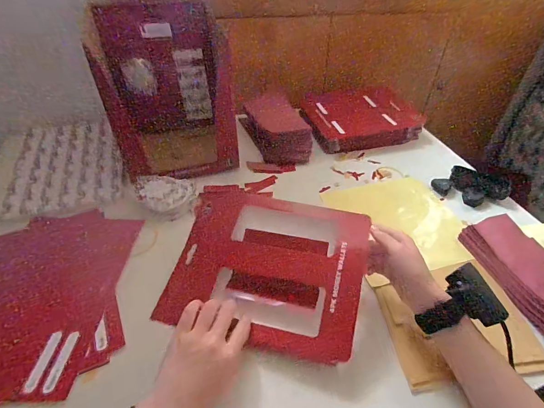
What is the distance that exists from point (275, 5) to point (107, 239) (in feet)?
1.93

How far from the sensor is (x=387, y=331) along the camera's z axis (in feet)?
1.31

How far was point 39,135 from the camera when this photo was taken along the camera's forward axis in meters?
0.68

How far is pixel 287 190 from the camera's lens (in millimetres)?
609

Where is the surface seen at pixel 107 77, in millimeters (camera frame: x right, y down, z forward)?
(-307, -240, 623)

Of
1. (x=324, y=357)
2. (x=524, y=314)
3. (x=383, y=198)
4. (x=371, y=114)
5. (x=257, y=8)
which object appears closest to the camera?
(x=324, y=357)

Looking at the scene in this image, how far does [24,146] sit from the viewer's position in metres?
0.65

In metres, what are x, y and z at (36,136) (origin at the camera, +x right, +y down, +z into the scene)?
(-0.471, -0.137, 0.681)

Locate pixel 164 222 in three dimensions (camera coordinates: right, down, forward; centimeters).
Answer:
(-17.5, 3.0, 53.6)

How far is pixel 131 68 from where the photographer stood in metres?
0.64

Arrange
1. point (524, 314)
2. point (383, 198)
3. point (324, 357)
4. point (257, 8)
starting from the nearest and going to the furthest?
1. point (324, 357)
2. point (524, 314)
3. point (383, 198)
4. point (257, 8)

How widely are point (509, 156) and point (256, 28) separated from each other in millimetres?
1176

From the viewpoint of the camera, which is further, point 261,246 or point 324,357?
point 261,246

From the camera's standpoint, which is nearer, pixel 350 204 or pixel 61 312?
pixel 61 312

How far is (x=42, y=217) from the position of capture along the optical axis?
0.53 metres

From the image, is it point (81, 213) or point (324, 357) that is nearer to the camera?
point (324, 357)

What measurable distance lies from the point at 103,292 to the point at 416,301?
1.334 ft

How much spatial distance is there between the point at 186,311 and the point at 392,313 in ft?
0.88

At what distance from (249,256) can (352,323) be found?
16.8cm

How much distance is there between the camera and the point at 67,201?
1.824 ft

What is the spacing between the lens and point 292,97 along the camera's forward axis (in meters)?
0.77

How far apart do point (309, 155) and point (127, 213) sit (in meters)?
0.36

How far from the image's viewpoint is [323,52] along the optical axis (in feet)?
2.42
